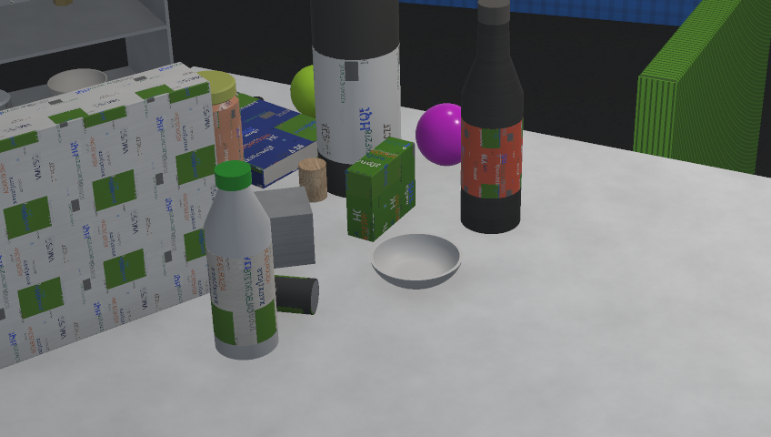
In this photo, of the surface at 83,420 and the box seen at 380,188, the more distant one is the box seen at 380,188.
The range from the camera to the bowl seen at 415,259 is 1.4 m.
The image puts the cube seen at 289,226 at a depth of 1.4 m.
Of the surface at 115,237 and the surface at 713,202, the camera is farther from the surface at 713,202.
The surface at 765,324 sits 1.3 m from the camera.
